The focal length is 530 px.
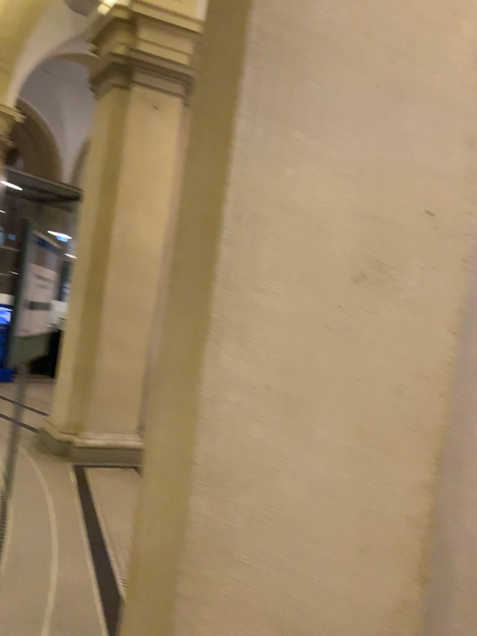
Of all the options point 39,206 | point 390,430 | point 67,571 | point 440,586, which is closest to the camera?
point 390,430

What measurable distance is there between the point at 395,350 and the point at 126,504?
364 centimetres

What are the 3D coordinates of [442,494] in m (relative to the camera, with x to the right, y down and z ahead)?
(0.50, 0.44, 1.30)

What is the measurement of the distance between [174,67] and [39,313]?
0.82m

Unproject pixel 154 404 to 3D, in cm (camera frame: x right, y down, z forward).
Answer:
(-23, 24, 145)

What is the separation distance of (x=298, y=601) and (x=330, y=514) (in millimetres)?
202

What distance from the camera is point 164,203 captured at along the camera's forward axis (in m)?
1.60

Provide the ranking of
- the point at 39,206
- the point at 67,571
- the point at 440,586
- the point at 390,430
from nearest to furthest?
1. the point at 390,430
2. the point at 440,586
3. the point at 39,206
4. the point at 67,571

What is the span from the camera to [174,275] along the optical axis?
1.44 metres

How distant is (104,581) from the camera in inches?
121

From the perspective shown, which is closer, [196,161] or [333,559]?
[333,559]

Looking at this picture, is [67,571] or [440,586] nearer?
[440,586]

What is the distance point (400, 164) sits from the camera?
1.15 metres

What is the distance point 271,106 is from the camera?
1196 mm

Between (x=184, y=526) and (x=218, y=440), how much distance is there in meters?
0.22

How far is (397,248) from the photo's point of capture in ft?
3.76

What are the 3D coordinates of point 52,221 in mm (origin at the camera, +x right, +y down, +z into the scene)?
(-536, -272, 1515)

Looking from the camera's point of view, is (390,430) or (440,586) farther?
(440,586)

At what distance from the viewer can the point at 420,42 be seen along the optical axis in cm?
115

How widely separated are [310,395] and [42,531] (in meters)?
3.14

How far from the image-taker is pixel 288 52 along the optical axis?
47.1 inches

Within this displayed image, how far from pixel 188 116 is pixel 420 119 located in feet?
2.03

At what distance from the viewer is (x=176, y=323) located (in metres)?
1.43
